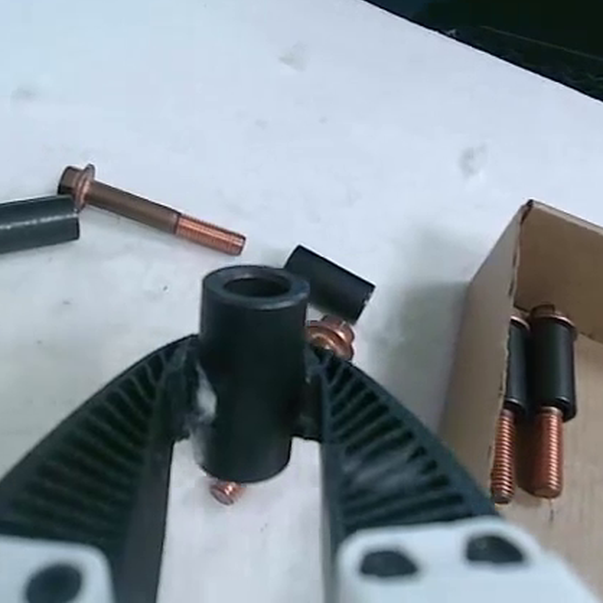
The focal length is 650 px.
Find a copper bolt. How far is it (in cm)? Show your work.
Location: (77, 183)
Edges: (61, 176), (230, 255)
Size in the image = sqrt((230 - 61)^2 + (255 - 176)^2) = 187 px
Physical size: about 7.1 cm
Depth = focal length * physical size / size in the image = 650 * 7.1 / 187 = 24.7 cm
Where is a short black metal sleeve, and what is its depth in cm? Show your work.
Location: (25, 224)
Edges: (24, 200), (31, 247)
Size in the image = sqrt((31 - 24)^2 + (247 - 200)^2) = 48 px
Physical size: about 1.7 cm
Depth = focal length * physical size / size in the image = 650 * 1.7 / 48 = 23.0 cm
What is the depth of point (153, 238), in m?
0.252
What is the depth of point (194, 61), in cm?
33.3
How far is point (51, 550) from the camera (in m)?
0.075
